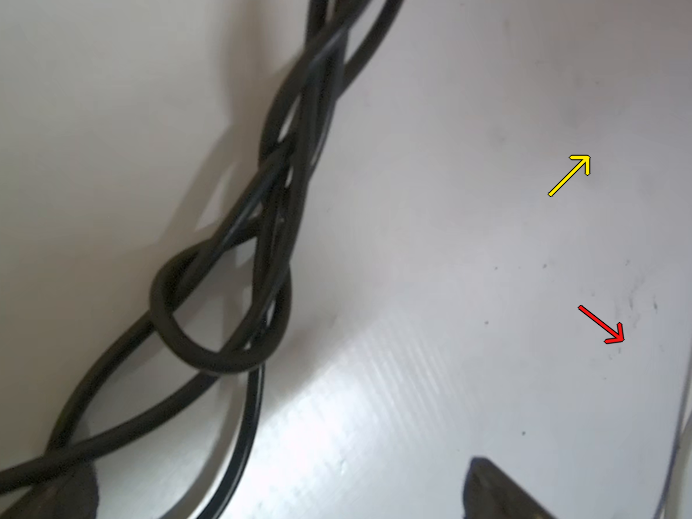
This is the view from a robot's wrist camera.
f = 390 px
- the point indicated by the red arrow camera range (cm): 21.6
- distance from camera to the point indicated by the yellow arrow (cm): 19.3
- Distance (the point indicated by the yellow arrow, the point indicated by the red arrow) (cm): 8.6
